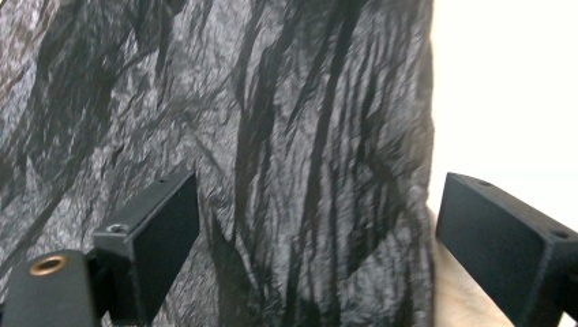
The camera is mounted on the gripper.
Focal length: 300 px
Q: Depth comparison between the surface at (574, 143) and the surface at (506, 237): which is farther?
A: the surface at (574, 143)
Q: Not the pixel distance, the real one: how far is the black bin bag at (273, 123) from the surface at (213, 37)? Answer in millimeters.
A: 63 mm
